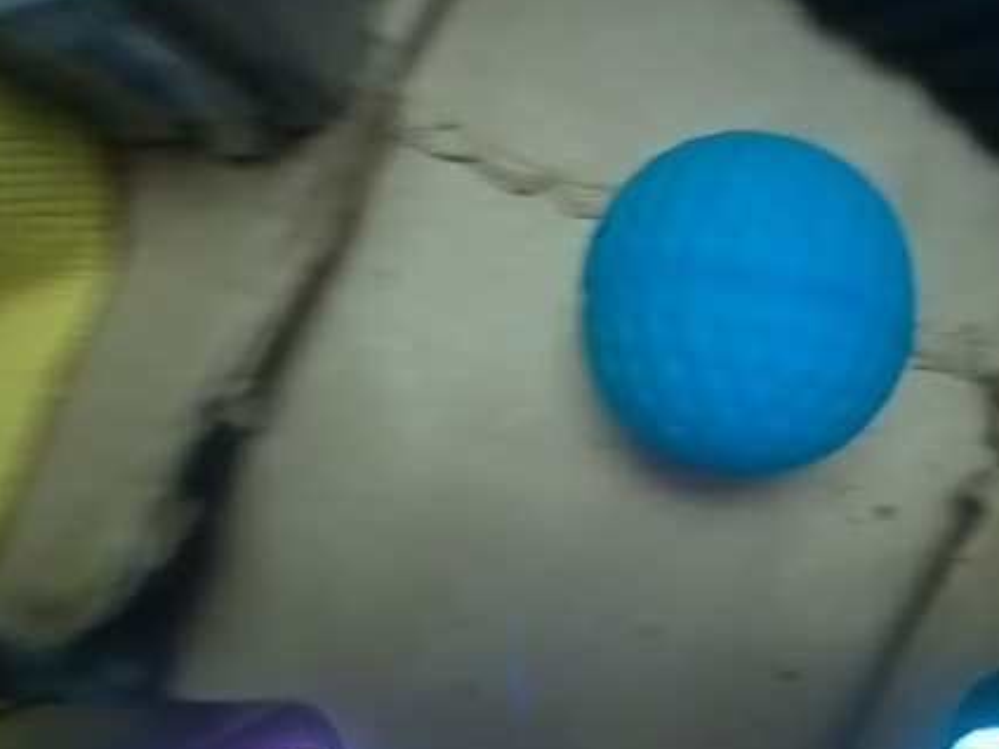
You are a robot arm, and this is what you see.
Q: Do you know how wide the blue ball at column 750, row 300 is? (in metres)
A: 0.042 m
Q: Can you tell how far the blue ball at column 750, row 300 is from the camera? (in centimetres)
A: 9.1 cm
